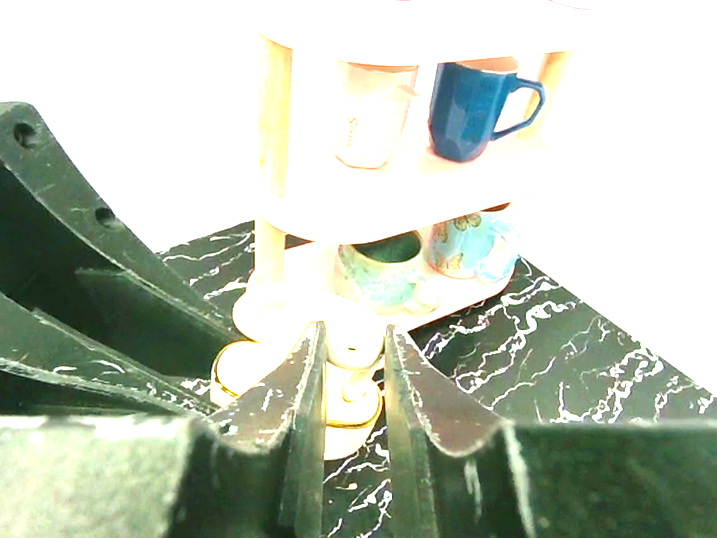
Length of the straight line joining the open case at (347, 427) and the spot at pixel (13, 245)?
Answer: A straight line from the open case at (347, 427) to the spot at pixel (13, 245) would be 11.6 cm long.
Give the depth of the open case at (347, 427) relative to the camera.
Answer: The depth of the open case at (347, 427) is 15.6 cm.
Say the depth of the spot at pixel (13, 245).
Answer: Looking through the camera, the spot at pixel (13, 245) is about 15.1 cm away.
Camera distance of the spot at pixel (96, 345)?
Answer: The distance between the camera and the spot at pixel (96, 345) comes out to 14.1 cm.
